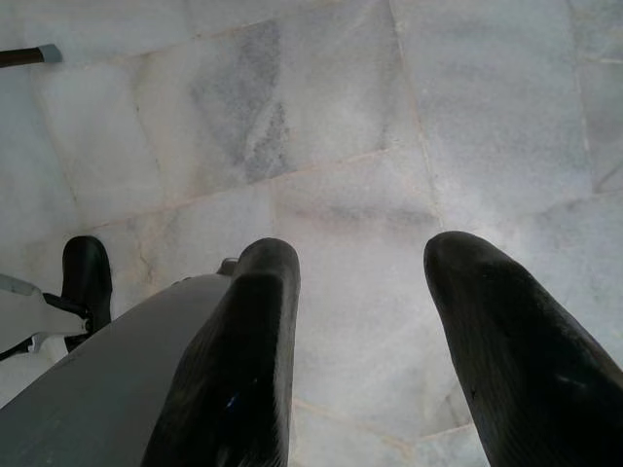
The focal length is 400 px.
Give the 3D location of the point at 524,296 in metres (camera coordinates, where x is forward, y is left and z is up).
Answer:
(0.067, -0.037, -0.011)

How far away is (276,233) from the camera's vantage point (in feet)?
2.018

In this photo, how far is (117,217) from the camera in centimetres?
61.9

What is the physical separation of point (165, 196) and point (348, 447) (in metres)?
0.489

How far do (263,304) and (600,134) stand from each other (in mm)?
717

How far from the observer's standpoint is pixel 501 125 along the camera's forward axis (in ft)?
1.976

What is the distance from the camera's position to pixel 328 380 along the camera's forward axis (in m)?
0.620

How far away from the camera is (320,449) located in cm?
62.3

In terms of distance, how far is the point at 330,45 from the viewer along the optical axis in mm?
598

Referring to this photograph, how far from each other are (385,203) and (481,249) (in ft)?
1.750

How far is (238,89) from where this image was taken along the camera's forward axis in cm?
60.3

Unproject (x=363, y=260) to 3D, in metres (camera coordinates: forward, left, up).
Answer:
(0.614, -0.082, -0.047)

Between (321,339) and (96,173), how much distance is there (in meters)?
0.438

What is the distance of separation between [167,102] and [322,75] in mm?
242

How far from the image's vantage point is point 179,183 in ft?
2.016

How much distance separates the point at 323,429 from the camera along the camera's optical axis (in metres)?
0.622

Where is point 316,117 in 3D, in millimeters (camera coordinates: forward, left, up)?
(606, -9, 174)

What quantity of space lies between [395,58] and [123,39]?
41.8 centimetres
